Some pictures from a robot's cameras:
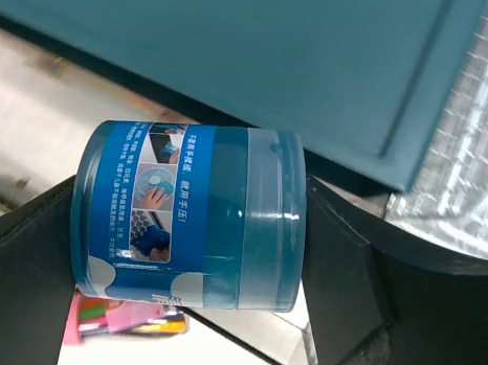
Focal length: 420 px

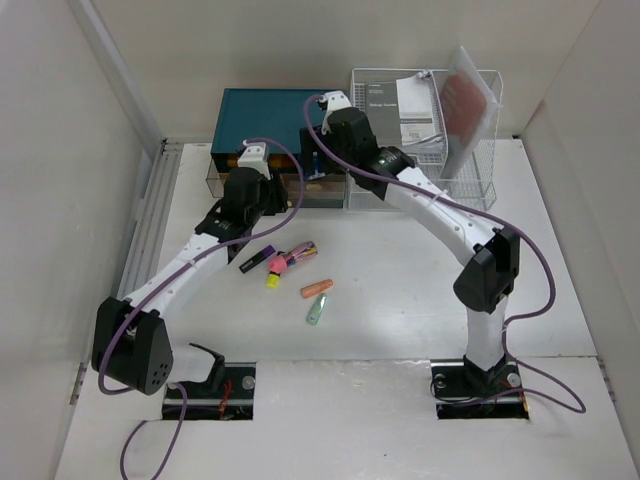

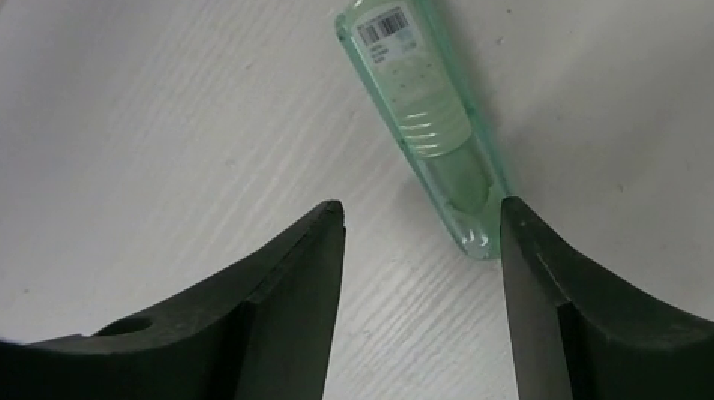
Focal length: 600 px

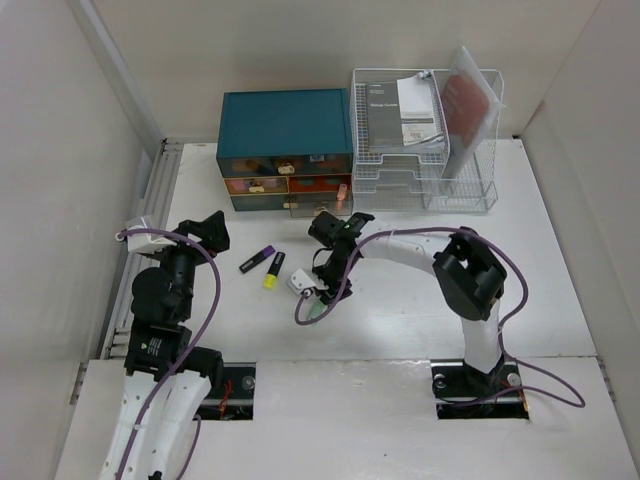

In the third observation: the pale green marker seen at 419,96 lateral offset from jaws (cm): left: 0.1
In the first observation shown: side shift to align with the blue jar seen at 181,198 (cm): left: 0.1
